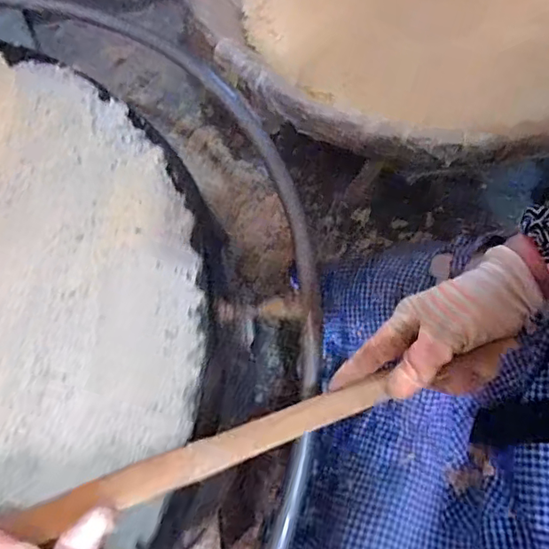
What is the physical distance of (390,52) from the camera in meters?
0.790

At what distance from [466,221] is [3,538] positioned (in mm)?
808

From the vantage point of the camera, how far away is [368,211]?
3.259 ft

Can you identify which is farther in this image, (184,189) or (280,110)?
(280,110)

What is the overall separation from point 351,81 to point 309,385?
50.8 centimetres

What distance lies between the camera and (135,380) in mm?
460

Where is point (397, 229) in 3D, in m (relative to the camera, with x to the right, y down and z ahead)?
(0.244, -0.092, 0.990)

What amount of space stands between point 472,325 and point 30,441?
0.340 meters

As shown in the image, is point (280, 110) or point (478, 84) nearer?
point (280, 110)

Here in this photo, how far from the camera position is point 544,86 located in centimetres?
72.3

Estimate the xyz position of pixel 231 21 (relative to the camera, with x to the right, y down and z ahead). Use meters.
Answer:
(-0.068, -0.407, 0.796)

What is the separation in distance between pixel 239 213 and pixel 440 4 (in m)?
0.547

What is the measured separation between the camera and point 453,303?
375 mm

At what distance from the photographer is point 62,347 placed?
18.64 inches

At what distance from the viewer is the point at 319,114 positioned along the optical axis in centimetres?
59.4

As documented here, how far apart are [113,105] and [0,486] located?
32.7 centimetres

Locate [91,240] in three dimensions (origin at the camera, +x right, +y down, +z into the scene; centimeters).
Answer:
(-15.4, -3.6, 49.1)

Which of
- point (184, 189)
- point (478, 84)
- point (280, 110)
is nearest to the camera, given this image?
point (184, 189)

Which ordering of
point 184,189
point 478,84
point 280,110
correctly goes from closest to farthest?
point 184,189
point 280,110
point 478,84

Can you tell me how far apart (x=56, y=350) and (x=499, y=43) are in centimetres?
75.5

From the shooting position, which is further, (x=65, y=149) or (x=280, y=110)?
(x=280, y=110)

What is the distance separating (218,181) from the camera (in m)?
1.085

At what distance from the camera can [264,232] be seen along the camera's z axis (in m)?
1.035
